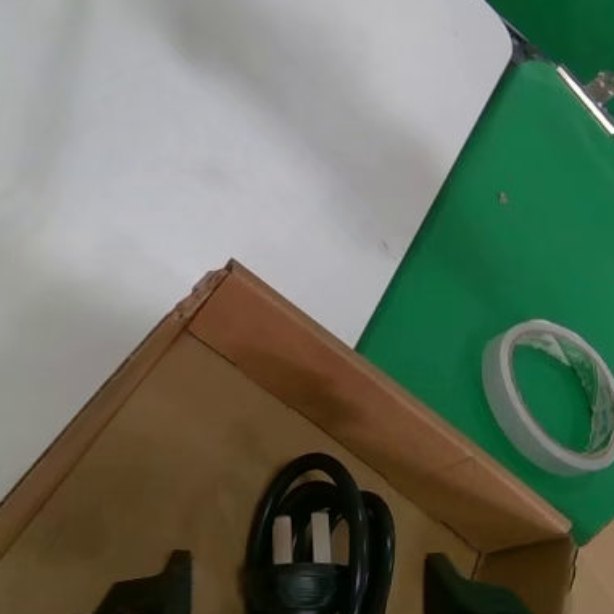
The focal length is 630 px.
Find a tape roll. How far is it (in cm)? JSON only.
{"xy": [535, 334], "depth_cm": 37.3}
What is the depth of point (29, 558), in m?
0.21
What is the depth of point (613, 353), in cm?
41.3
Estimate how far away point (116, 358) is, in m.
0.26
